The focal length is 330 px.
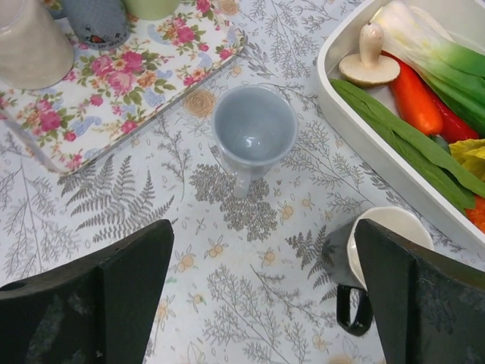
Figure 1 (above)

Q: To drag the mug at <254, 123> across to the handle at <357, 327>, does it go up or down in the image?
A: Down.
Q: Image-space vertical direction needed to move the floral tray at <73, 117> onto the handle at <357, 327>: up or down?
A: Down.
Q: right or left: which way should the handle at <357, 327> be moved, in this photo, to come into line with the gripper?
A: Left.
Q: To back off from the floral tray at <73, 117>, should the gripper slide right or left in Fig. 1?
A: Right.
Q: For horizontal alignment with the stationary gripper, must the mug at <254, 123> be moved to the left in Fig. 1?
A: Nope.
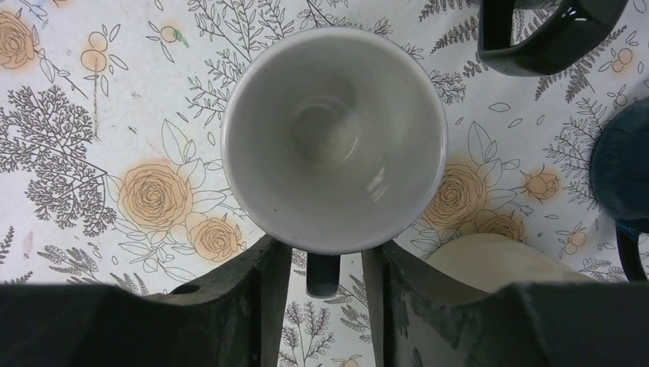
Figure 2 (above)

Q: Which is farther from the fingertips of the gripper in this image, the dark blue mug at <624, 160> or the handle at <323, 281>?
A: The dark blue mug.
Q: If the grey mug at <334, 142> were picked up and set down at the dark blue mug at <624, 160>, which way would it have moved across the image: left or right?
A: Right.
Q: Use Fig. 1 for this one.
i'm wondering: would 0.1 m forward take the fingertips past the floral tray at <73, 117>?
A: Nope.
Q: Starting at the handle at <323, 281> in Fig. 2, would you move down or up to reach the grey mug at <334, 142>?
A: Up.
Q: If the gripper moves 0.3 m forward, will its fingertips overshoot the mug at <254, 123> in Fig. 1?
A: Yep.
